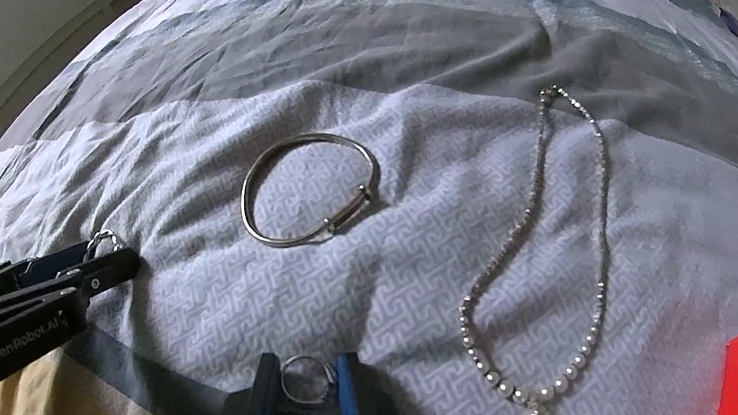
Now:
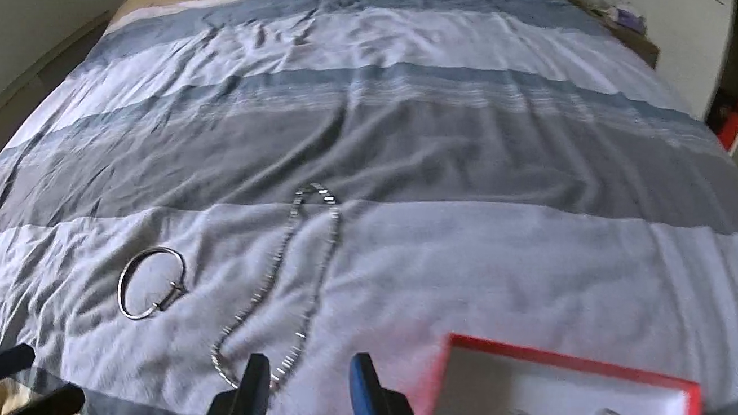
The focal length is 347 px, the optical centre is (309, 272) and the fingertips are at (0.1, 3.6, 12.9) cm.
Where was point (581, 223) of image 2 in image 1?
out of view
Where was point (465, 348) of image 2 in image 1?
out of view
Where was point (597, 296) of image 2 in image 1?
out of view
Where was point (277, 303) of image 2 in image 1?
[551, 242]
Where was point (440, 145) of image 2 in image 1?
[666, 87]
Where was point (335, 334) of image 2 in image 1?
[643, 302]
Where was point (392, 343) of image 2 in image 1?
[691, 327]
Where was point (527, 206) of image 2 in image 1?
out of view
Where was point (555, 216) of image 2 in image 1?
out of view
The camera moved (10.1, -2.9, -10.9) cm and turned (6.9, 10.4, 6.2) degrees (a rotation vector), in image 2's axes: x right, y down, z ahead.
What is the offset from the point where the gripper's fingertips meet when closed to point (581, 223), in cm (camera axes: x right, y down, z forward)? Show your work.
Match in image 1: out of view, so can't triangulate
Depth ≈ 21.8 cm
Right of the camera ≈ 22.4 cm
Down from the camera ≈ -4.0 cm
Offset = (right, down, depth) - fingertips = (22.4, -4.0, 21.8) - (0.1, 3.6, 12.9) = (22.3, -7.6, 8.9) cm
Between the fingers? no
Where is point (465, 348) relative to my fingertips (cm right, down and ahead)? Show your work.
Match in image 1: out of view, so can't triangulate
Depth ≈ 17.6 cm
Right of the camera ≈ 8.7 cm
Down from the camera ≈ 4.2 cm
Offset = (right, down, depth) - fingertips = (8.7, 4.2, 17.6) - (0.1, 3.6, 12.9) = (8.6, 0.6, 4.7) cm
Between the fingers? no
